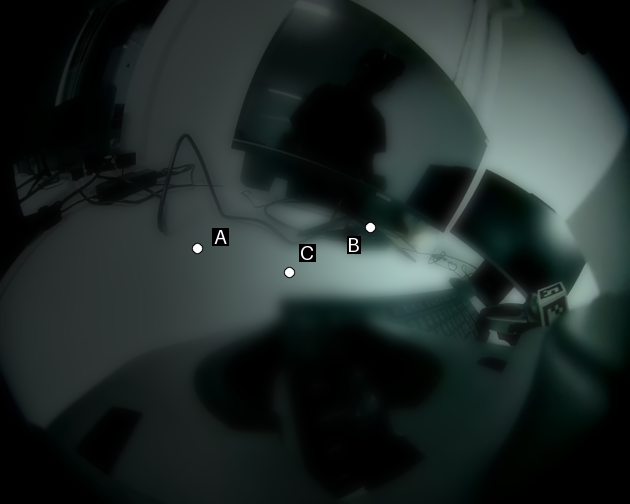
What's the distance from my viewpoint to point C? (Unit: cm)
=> Around 17.4cm.
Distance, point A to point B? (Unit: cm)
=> Around 37.4cm.
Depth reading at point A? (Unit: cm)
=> Around 14.5cm.
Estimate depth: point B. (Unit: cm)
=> Around 38.3cm.
